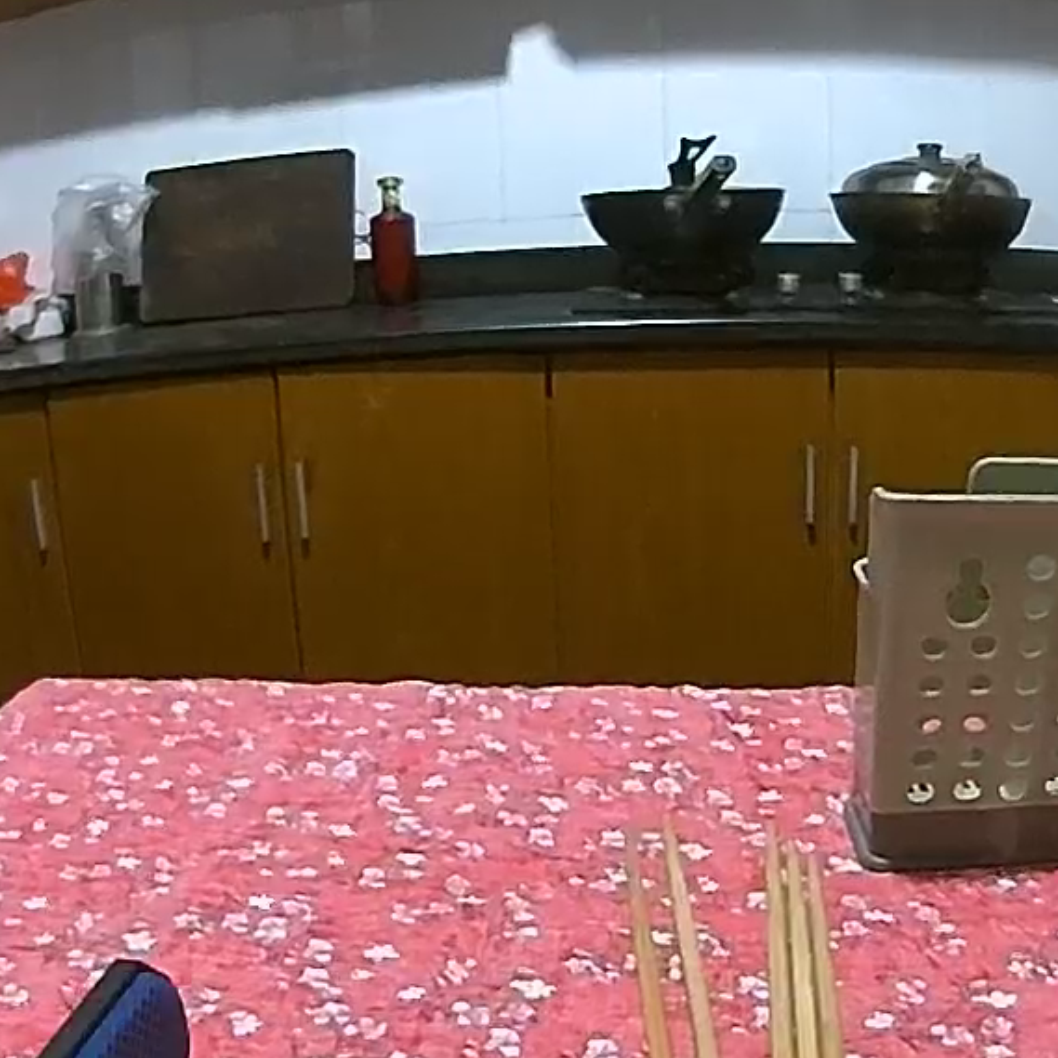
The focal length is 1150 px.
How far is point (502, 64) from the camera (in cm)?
187.5
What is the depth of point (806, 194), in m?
1.95
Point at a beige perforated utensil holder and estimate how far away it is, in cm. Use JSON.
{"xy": [1034, 612], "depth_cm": 38.7}
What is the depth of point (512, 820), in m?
0.46
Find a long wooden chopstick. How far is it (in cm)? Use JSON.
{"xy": [642, 939], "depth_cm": 37.2}
